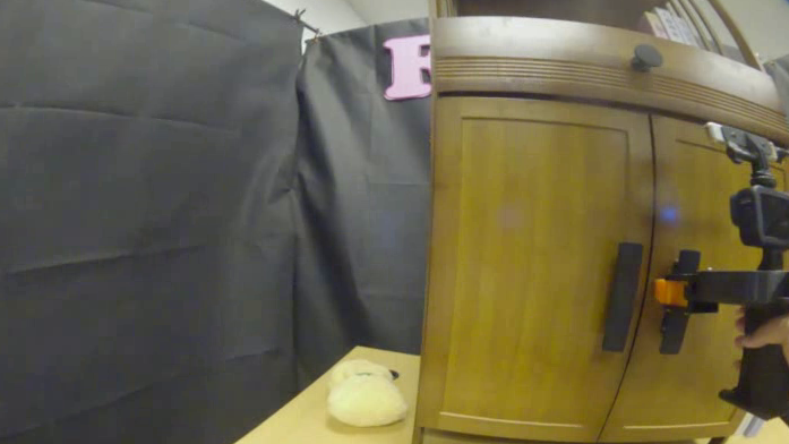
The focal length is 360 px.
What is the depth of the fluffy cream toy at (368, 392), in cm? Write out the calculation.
Physical size ≈ 15.8 cm
Edge pixels: (328, 392), (402, 392)
Size in pixels = 402 - 328 = 74 px
Depth = focal length · physical size / size in pixels = 360 · 15.8 / 74 = 76.9 cm
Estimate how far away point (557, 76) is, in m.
0.40
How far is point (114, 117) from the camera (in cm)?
73.1
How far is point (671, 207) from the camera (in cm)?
37.0
